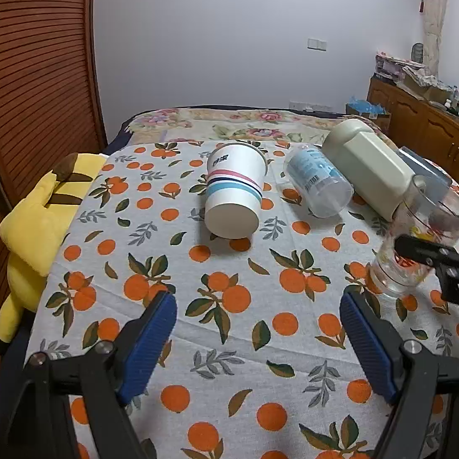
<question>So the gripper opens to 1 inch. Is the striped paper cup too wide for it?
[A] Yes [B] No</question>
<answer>[A]</answer>
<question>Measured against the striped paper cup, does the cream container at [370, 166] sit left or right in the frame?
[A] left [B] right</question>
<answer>[B]</answer>
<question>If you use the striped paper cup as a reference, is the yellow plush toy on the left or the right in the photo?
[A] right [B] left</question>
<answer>[B]</answer>
